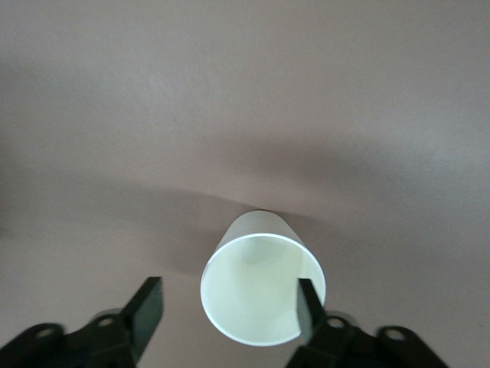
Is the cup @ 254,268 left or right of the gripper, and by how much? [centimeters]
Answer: 1.6 centimeters to the right
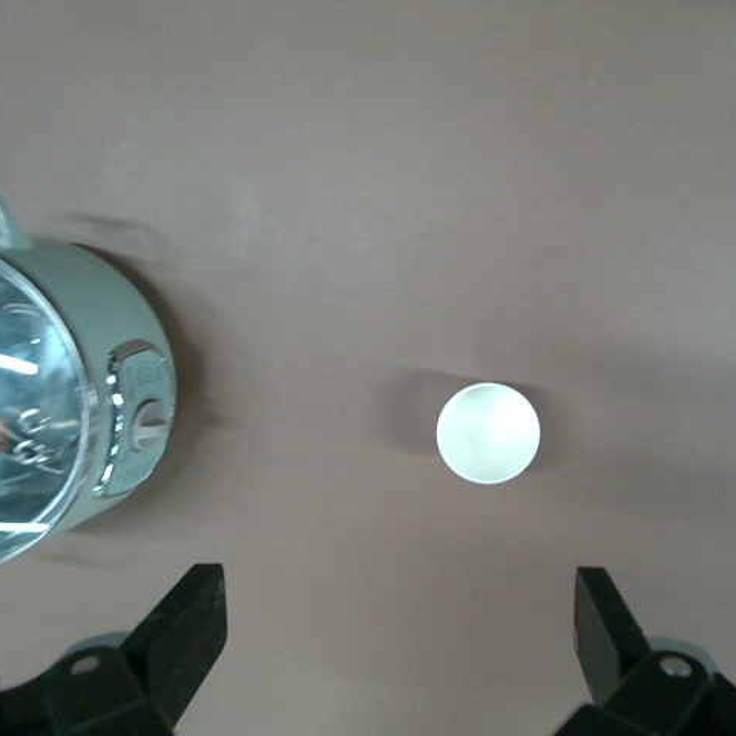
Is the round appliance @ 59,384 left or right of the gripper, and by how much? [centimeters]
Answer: 29.7 centimeters to the left
